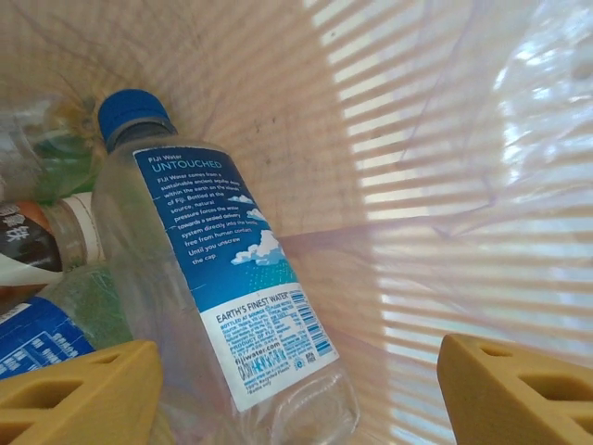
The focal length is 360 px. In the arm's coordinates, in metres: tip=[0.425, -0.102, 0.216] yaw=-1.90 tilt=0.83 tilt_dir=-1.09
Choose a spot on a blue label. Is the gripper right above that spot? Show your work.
Blue label: pixel (269, 338)
Spot straight below the gripper: (273, 344)
Error right in the picture ≈ -0.001 m
Error up in the picture ≈ 0.002 m
Picture right, in the arm's axes = (cos(yaw), sin(yaw)) = (cos(-1.90), sin(-1.90)) = (-0.323, -0.946)
Picture up, in the arm's axes = (-sin(yaw), cos(yaw)) = (0.946, -0.323)
Move = error right × picture right + error up × picture up = -0.001 × (-0.323, -0.946) + 0.002 × (0.946, -0.323) = (0.002, 0.000) m
Target = tip + move = (0.425, -0.102) + (0.002, 0.000) = (0.427, -0.102) m
Distance to move = √(0.002² + 0.000²) = 0.002 m
Lined up (within 0.02 m)? 0.002 < 0.02, so yes
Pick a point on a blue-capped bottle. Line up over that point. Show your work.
Blue-capped bottle: pixel (208, 287)
Spot straight below the gripper: (273, 344)
Error right in the picture ≈ -0.014 m
Error up in the picture ≈ 0.016 m
Picture right, in the arm's axes = (cos(yaw), sin(yaw)) = (cos(-1.90), sin(-1.90)) = (-0.323, -0.946)
Picture up, in the arm's axes = (-sin(yaw), cos(yaw)) = (0.946, -0.323)
Move = error right × picture right + error up × picture up = -0.014 × (-0.323, -0.946) + 0.016 × (0.946, -0.323) = (0.020, 0.008) m
Target = tip + move = (0.425, -0.102) + (0.020, 0.008) = (0.445, -0.094) m
Distance to move = √(0.020² + 0.008²) = 0.022 m
Already lined up (within 0.02 m)? 0.022 ≥ 0.02, so no
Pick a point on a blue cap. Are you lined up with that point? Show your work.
Blue cap: pixel (126, 106)
Spot straight below the gripper: (273, 344)
Error right in the picture ≈ -0.028 m
Error up in the picture ≈ 0.091 m
Picture right, in the arm's axes = (cos(yaw), sin(yaw)) = (cos(-1.90), sin(-1.90)) = (-0.323, -0.946)
Picture up, in the arm's axes = (-sin(yaw), cos(yaw)) = (0.946, -0.323)
Move = error right × picture right + error up × picture up = -0.028 × (-0.323, -0.946) + 0.091 × (0.946, -0.323) = (0.095, -0.003) m
Target = tip + move = (0.425, -0.102) + (0.095, -0.003) = (0.520, -0.105) m
Distance to move = √(0.095² + (-0.003)²) = 0.095 m
Lined up (within 0.02 m)? 0.095 ≥ 0.02, so no
